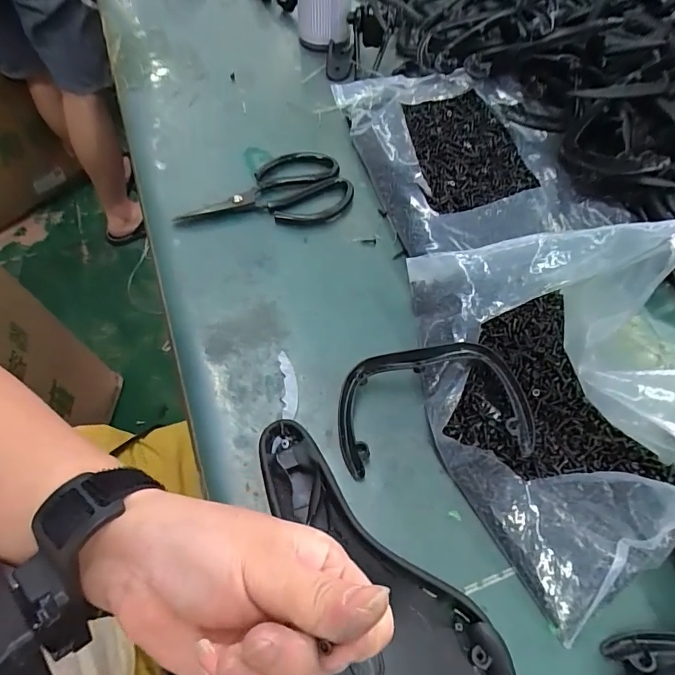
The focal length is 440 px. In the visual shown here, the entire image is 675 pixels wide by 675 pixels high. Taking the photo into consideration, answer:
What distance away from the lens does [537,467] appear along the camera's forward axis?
299mm

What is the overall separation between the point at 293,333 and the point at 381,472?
0.135m

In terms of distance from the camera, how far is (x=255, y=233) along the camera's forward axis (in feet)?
1.428

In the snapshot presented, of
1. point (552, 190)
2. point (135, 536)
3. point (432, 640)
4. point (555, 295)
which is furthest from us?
point (552, 190)

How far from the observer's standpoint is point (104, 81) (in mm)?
924

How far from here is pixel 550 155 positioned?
0.443 m

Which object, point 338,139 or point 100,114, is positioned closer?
point 338,139

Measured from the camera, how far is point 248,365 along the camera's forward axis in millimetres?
355

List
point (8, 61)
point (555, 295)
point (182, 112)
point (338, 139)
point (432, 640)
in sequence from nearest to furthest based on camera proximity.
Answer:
1. point (432, 640)
2. point (555, 295)
3. point (338, 139)
4. point (182, 112)
5. point (8, 61)

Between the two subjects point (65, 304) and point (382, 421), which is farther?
point (65, 304)

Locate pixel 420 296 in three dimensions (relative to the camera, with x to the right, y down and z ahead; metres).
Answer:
(0.069, -0.034, 0.376)

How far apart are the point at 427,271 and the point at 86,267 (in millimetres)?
1207

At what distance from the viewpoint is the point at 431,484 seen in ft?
1.013

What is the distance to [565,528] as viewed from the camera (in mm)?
275

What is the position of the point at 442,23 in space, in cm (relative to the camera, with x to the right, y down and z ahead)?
(12.9, -38.9, 57.0)

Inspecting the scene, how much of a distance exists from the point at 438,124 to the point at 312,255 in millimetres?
200

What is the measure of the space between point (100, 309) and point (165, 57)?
2.666 feet

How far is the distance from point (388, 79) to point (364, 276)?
0.270 metres

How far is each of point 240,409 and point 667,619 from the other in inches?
12.14

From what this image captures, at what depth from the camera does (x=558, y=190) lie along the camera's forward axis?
1.369 feet

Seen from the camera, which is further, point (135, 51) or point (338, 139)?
point (135, 51)

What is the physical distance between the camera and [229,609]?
0.534ft

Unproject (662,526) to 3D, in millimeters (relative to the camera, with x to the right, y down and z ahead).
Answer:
(192, 112, 262)
